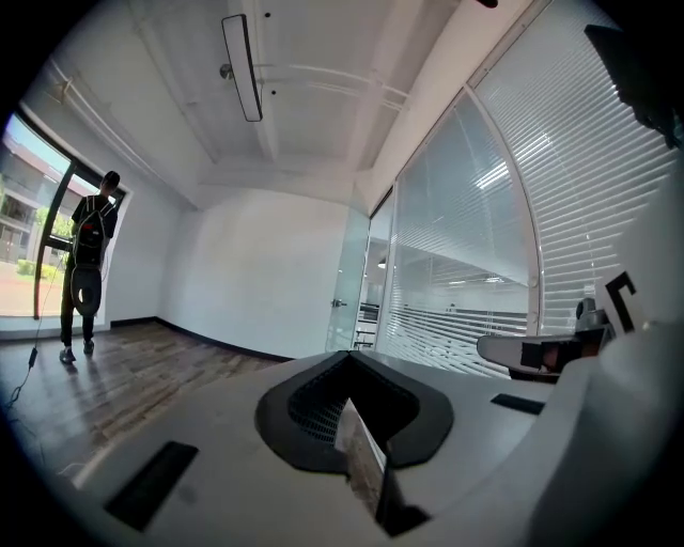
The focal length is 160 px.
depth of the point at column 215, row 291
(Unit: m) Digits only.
1.97
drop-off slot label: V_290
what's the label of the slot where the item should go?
V_290
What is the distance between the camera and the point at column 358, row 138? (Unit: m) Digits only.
2.09
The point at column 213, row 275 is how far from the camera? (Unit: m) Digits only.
1.99
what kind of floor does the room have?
it has a wood-look floor in grayish brown tones.
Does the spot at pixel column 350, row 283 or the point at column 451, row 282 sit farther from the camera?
spot at pixel column 350, row 283
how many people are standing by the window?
there is one person standing there.
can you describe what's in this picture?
it's a fisheye view of a mostly empty white room with blinds behind glass on the right, a person in dark clothes by a window on the left, and gray and black equipment up close.
